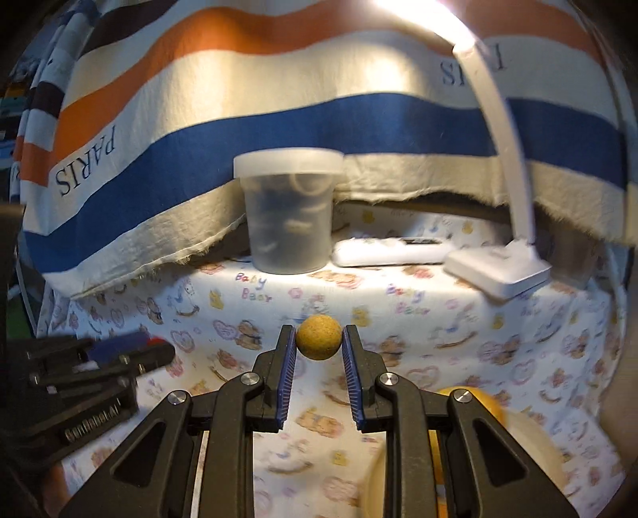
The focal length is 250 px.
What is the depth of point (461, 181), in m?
0.26
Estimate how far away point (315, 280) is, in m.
0.21
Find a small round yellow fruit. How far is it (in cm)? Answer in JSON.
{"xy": [319, 331], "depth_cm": 11.6}
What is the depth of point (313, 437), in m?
0.20
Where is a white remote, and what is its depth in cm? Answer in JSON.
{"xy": [357, 250], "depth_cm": 23.7}
